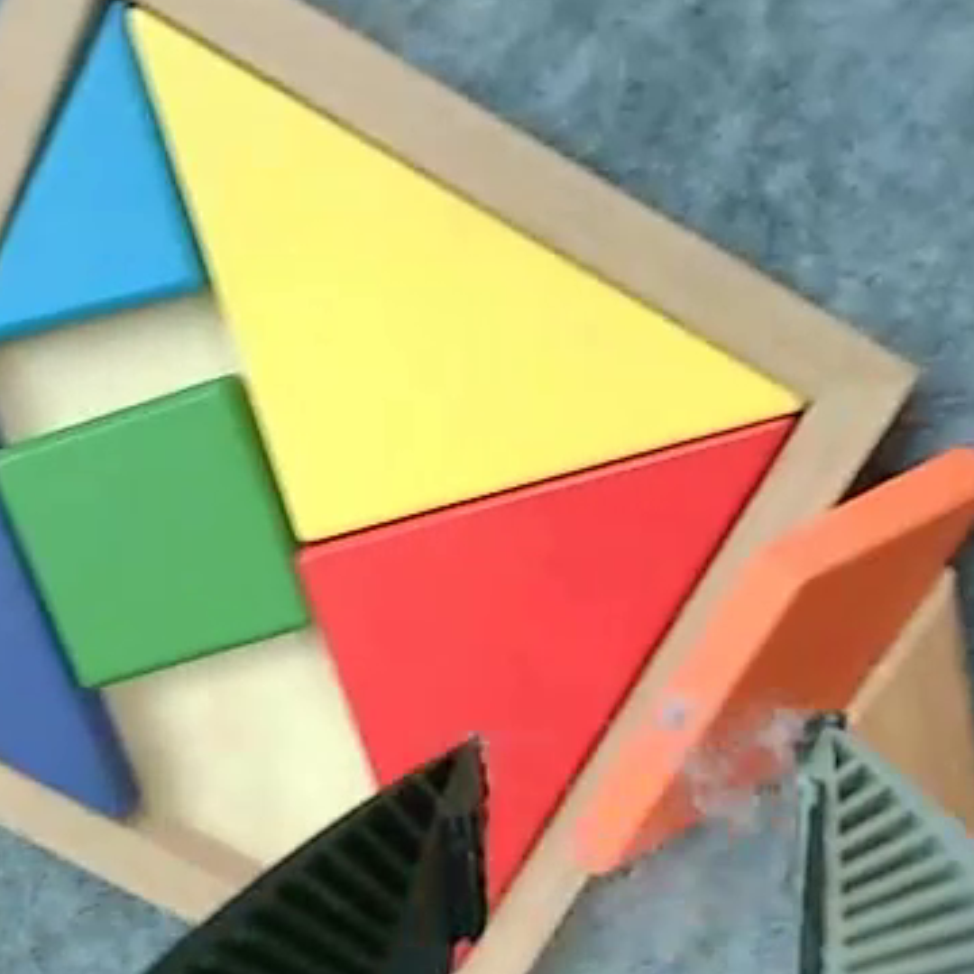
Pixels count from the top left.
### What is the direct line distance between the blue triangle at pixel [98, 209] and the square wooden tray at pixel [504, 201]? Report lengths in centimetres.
Approx. 5.1 cm

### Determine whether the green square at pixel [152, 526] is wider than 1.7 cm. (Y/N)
Y

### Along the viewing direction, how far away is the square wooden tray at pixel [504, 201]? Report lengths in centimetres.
Approx. 15.0 cm

